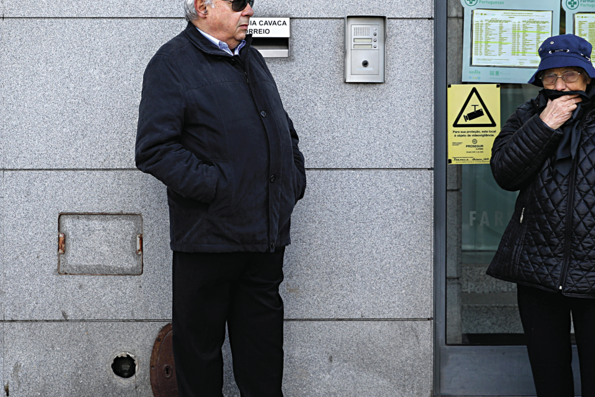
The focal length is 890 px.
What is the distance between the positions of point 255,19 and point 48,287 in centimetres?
166

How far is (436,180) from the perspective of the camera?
4585 mm

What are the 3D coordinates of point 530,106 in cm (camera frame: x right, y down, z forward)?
(102, -41, 408)

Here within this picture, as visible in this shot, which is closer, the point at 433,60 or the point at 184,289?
the point at 184,289

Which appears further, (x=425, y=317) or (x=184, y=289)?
(x=425, y=317)

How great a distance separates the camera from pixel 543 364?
4139mm

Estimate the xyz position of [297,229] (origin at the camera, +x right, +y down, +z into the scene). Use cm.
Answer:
(0, 15, 445)

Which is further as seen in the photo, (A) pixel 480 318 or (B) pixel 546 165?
(A) pixel 480 318

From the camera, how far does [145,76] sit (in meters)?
3.74

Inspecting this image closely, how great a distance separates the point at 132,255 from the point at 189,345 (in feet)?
2.34

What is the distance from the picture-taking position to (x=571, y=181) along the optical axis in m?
3.93

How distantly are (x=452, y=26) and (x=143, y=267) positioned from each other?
197 centimetres

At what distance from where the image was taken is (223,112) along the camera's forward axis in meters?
3.67

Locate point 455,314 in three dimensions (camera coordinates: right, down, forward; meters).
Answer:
(0.80, 0.59, 4.71)

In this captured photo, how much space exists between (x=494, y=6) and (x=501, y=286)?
56.0 inches

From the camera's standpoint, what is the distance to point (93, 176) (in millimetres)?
4317

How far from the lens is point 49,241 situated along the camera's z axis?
4.31 meters

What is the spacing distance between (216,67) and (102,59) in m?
0.80

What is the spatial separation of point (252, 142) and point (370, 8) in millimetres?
1128

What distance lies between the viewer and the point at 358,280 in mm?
4499

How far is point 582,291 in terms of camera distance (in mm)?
3902
